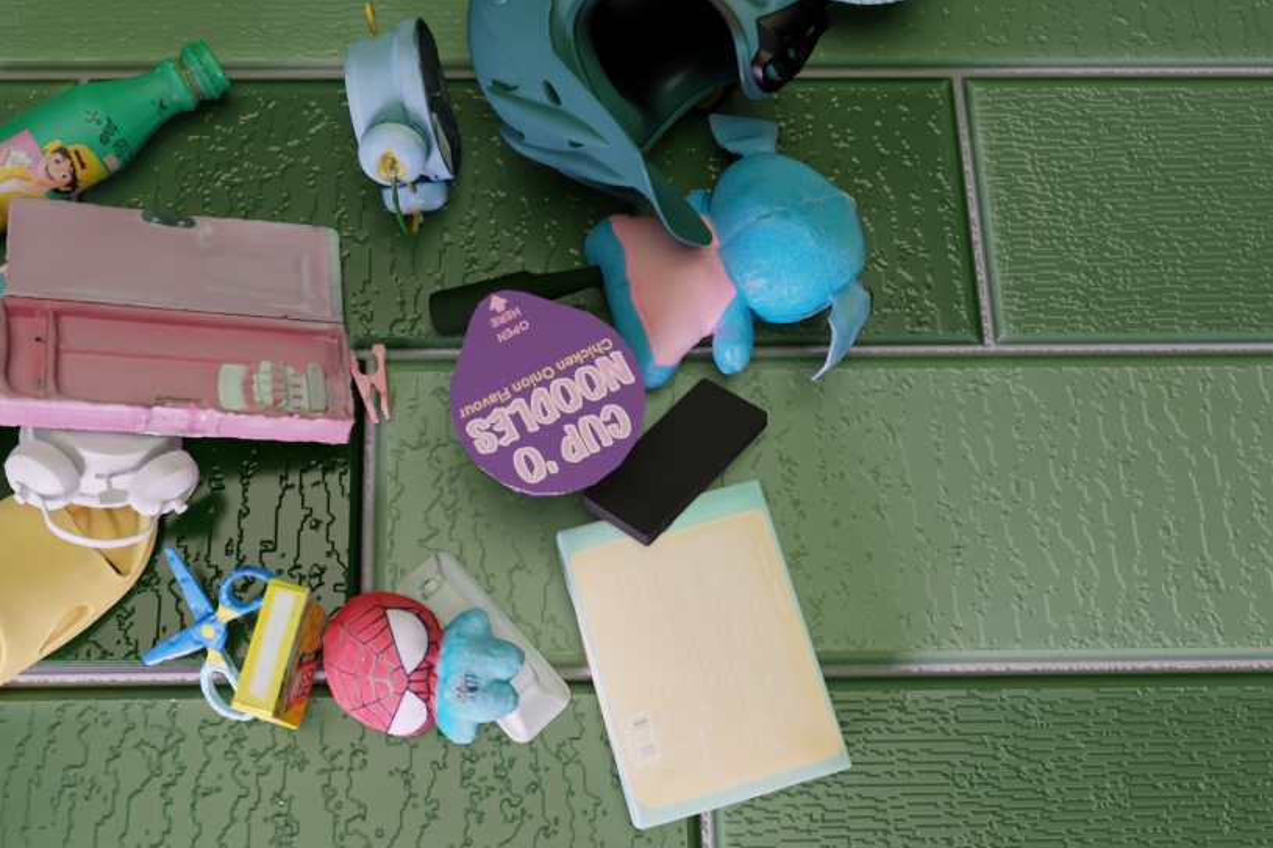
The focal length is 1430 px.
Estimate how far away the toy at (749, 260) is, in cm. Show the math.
Edges: (585, 252), (867, 252)
Physical size ≈ 19.9 cm
Size in the image = 867 − 585 = 282 px
Depth = focal length × physical size / size in the image = 1430 × 19.9 / 282 = 100.9 cm
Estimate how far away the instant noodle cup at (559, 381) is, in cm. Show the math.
Edges: (542, 297), (542, 497)
Physical size ≈ 13.2 cm
Size in the image = 497 − 297 = 200 px
Depth = focal length × physical size / size in the image = 1430 × 13.2 / 200 = 94.4 cm
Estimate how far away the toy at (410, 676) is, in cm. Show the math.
Edges: (322, 661), (524, 661)
Physical size ≈ 12.9 cm
Size in the image = 524 − 322 = 202 px
Depth = focal length × physical size / size in the image = 1430 × 12.9 / 202 = 91.3 cm
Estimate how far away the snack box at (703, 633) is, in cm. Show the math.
Edges: (701, 494), (782, 790)
Physical size ≈ 20.1 cm
Size in the image = √((782 − 701)² + (790 − 494)²) = 307 px
Depth = focal length × physical size / size in the image = 1430 × 20.1 / 307 = 93.6 cm
